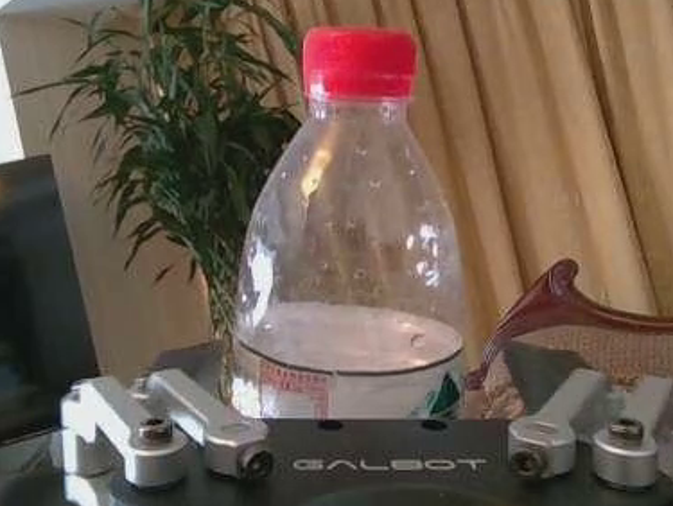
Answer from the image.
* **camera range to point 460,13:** 2.41 m.
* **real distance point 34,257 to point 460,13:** 1.70 m.
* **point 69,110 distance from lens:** 2.83 m.
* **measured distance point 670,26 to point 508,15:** 0.51 m.
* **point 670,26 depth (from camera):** 2.05 m.
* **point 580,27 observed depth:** 2.18 m.
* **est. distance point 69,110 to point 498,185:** 1.74 m.
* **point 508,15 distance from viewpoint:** 2.32 m.
